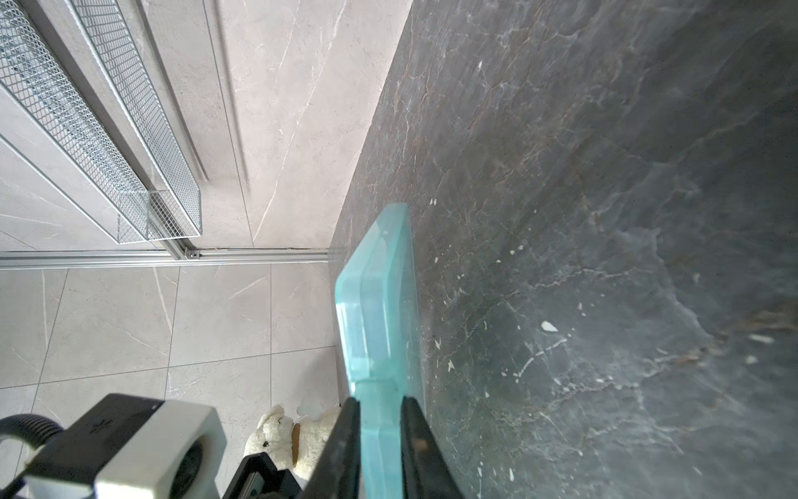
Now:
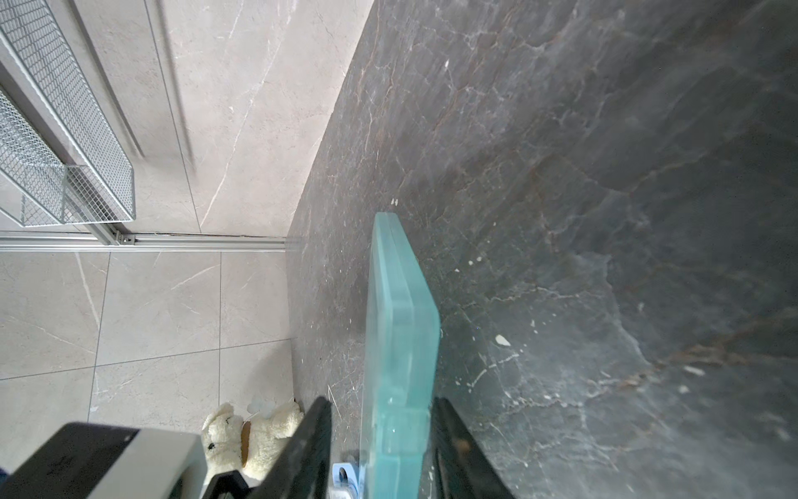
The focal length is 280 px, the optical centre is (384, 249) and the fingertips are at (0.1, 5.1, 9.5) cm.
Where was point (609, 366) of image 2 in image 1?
[666, 342]
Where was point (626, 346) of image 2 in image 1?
[683, 320]
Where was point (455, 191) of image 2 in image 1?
[494, 184]
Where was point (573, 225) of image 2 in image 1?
[617, 203]
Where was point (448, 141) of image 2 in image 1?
[484, 137]
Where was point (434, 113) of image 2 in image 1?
[470, 112]
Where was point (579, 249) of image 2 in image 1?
[625, 226]
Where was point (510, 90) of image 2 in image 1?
[545, 80]
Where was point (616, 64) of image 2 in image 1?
[654, 39]
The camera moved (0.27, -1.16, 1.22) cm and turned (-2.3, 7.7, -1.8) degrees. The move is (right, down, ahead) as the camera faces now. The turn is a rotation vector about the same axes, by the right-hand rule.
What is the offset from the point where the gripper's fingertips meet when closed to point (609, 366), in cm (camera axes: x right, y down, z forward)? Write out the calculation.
Match in image 1: (666, 342)
Lens distortion: small
With the camera's turn undone = (666, 342) rotated by (2.3, -7.7, 1.8) degrees = (594, 327)
Disparity in y = 327 - 366 = -39 px
Pixels from centre = 327 - 249 = 78 px
Depth = (focal length * move down - pixels from centre * move ahead) / disparity = (280 * (-1.16) - 78 * 1.22) / (-39) = (-324.8 - 95.16) / (-39) = -419.96 / (-39) = 10.8 cm
Right of the camera ≈ 8.7 cm
Down from the camera ≈ 4.2 cm
From the fingertips = (right, down, depth) - fingertips = (8.7, 4.2, 10.8) - (0.1, 5.1, 9.5) = (8.6, -0.9, 1.3) cm
Between the fingers? no
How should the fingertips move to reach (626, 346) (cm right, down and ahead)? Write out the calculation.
Match in image 1: (683, 320)
Lens distortion: small
With the camera's turn undone = (683, 320) rotated by (2.3, -7.7, 1.8) degrees = (608, 308)
Disparity in y = 308 - 346 = -38 px
Pixels from centre = 308 - 249 = 59 px
Depth = (focal length * move down - pixels from centre * move ahead) / disparity = (280 * (-1.16) - 59 * 1.22) / (-38) = (-324.8 - 71.98) / (-38) = -396.78 / (-38) = 10.4 cm
Right of the camera ≈ 9.0 cm
Down from the camera ≈ 3.4 cm
From the fingertips = (right, down, depth) - fingertips = (9.0, 3.4, 10.4) - (0.1, 5.1, 9.5) = (8.9, -1.7, 0.9) cm
Between the fingers? no
